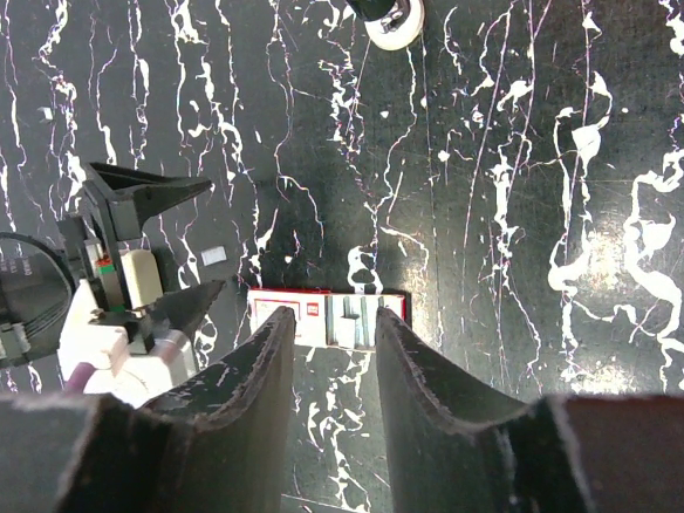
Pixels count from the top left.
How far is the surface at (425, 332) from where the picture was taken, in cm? Somewhere near 30.6 cm.
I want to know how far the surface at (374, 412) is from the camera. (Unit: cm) 33.0 cm or so.
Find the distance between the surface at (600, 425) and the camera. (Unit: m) Roughly 0.033 m from the viewpoint.
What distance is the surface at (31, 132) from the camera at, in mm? Approximately 473 mm.
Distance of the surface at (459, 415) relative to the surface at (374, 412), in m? Roughly 0.278 m.
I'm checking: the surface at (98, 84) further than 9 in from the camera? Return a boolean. True
